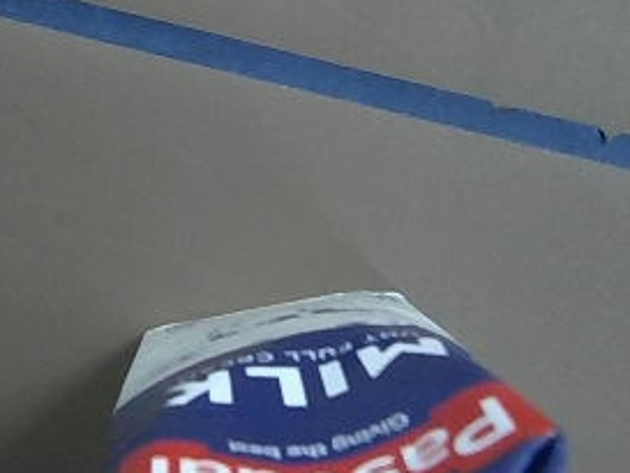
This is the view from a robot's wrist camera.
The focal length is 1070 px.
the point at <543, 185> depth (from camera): 313 mm
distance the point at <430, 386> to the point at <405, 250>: 152 mm
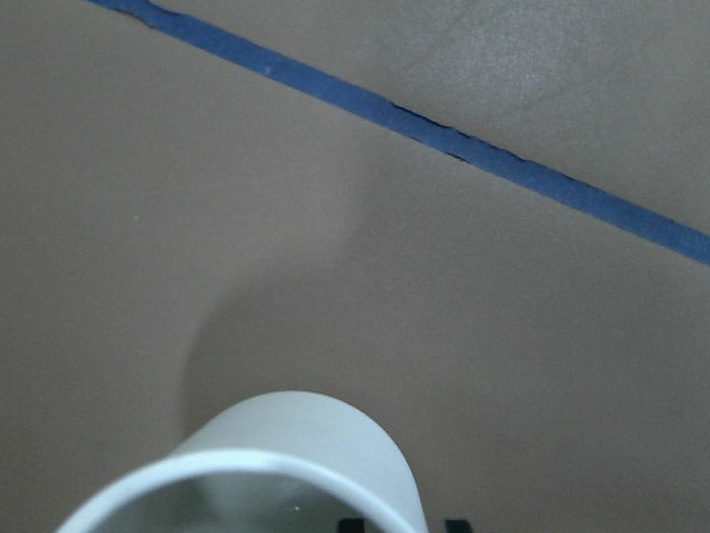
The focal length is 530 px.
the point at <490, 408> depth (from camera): 189 mm
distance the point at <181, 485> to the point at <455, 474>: 94 mm
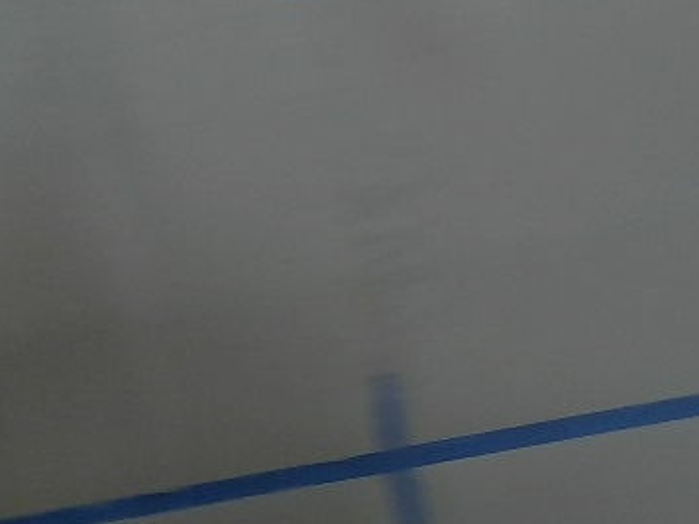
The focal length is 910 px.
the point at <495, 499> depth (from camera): 398 mm
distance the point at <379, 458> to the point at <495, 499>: 54 mm
